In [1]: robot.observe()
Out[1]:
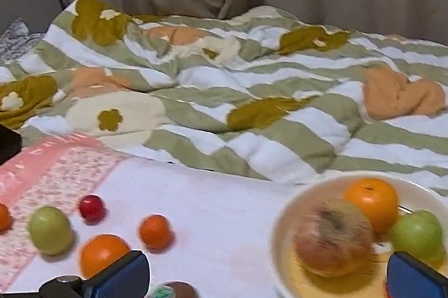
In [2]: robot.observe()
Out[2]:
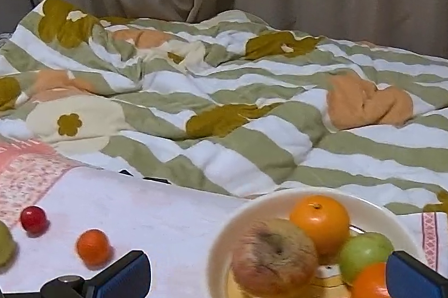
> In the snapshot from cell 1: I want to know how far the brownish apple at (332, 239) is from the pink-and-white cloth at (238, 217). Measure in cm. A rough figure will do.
14 cm
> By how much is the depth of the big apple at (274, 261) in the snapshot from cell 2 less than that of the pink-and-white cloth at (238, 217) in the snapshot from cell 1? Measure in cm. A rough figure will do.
14 cm
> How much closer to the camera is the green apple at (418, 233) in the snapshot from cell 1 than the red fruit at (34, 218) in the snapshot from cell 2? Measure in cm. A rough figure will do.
5 cm
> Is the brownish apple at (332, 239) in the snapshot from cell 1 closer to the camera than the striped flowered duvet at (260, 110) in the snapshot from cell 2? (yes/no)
yes
